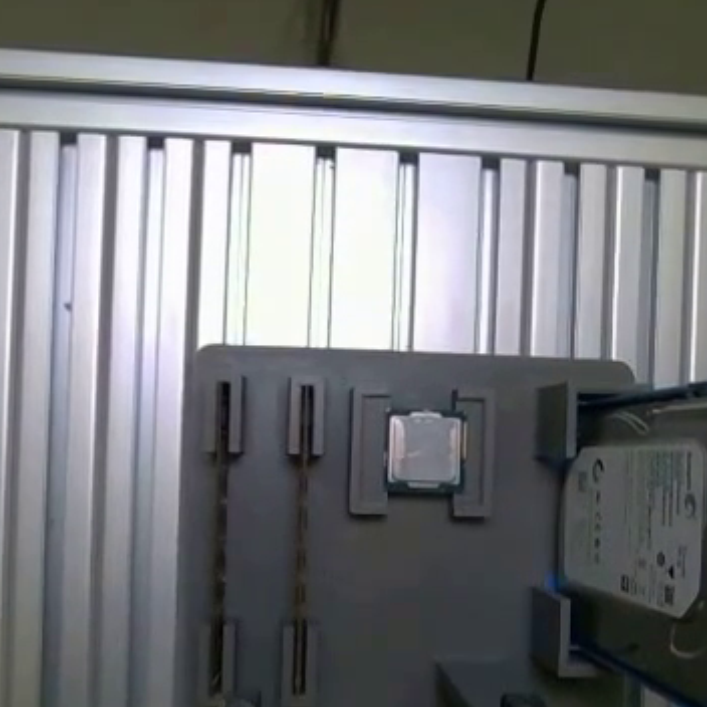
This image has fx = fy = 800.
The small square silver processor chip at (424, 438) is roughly 3.3 centimetres across.
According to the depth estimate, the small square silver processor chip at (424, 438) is 35.5 centimetres from the camera.
